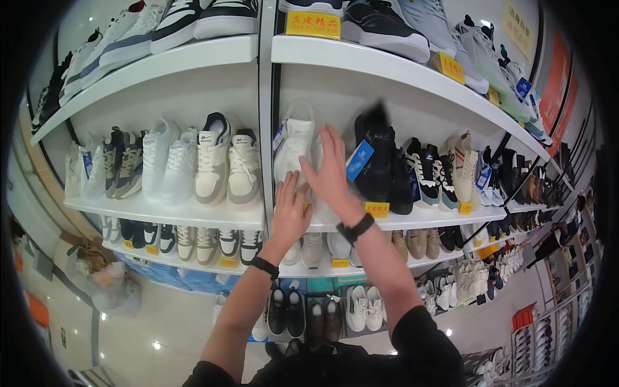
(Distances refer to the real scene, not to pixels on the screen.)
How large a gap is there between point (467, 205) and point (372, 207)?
0.42 meters

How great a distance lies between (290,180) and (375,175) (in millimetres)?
221

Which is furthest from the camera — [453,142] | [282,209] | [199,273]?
[199,273]

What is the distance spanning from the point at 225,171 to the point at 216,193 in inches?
2.66

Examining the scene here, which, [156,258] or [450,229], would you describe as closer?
[156,258]

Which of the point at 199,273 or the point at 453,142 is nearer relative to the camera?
the point at 453,142

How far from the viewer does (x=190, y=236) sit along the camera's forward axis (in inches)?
28.82

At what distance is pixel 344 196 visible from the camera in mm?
373

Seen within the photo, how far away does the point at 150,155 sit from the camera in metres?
0.43

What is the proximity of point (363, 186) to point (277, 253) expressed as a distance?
0.28 meters

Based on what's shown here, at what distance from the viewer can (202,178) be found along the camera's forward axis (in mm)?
457

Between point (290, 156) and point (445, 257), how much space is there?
96.3 cm

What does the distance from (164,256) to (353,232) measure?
86.7 centimetres

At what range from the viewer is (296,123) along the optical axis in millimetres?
415

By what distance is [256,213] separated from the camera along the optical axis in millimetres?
493

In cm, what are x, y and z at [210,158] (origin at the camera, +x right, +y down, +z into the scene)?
(-24.3, -8.9, 45.0)

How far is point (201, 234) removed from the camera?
73.2 cm

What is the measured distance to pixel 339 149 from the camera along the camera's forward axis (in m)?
0.38

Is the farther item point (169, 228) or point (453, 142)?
point (169, 228)

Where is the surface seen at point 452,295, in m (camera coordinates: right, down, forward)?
(0.942, 0.660, 0.901)

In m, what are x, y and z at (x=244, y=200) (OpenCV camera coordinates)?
(-0.157, 0.016, 0.473)

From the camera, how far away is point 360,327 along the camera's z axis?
0.84 metres

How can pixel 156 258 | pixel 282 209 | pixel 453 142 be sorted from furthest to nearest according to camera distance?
1. pixel 156 258
2. pixel 453 142
3. pixel 282 209
